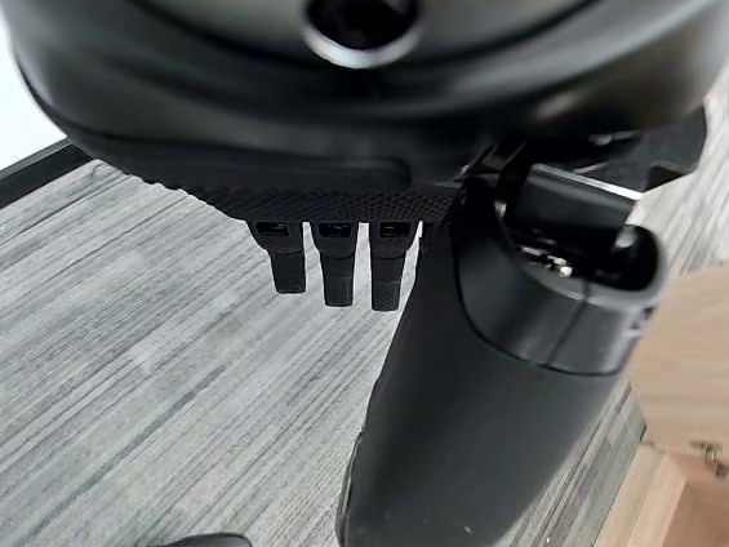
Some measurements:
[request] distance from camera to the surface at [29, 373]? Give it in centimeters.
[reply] From the lens, the surface at [29, 373] is about 51.1 cm away.
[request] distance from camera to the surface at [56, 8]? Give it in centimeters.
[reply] From the lens, the surface at [56, 8] is about 4.3 cm away.
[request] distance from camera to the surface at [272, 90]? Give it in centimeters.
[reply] From the lens, the surface at [272, 90] is about 4.9 cm away.
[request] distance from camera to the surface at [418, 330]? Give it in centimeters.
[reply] From the lens, the surface at [418, 330] is about 6.6 cm away.
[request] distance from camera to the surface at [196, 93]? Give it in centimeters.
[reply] From the lens, the surface at [196, 93] is about 4.9 cm away.
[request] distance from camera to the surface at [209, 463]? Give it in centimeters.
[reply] From the lens, the surface at [209, 463] is about 57.1 cm away.
